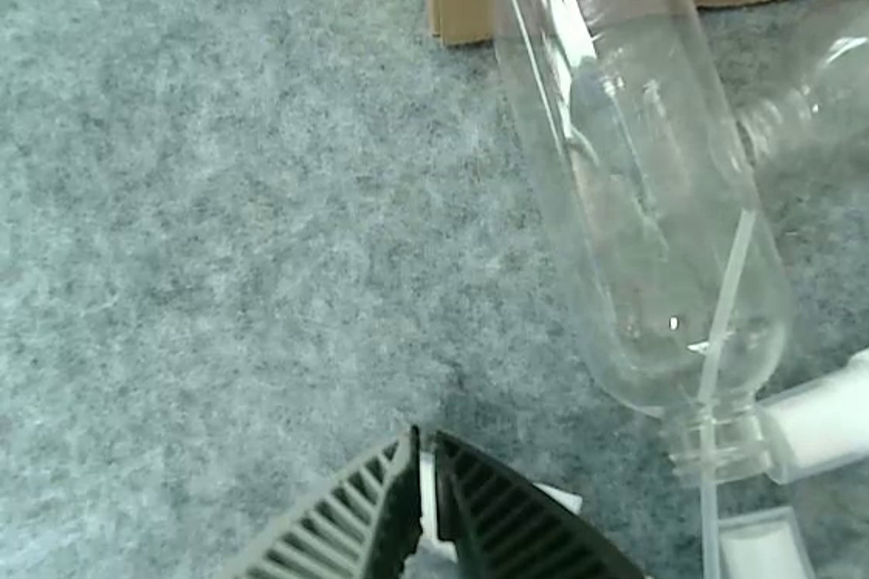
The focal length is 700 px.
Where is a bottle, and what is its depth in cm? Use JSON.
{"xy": [673, 276], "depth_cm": 13.6}
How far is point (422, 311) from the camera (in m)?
0.162
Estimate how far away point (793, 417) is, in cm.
12.9
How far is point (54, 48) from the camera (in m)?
0.187
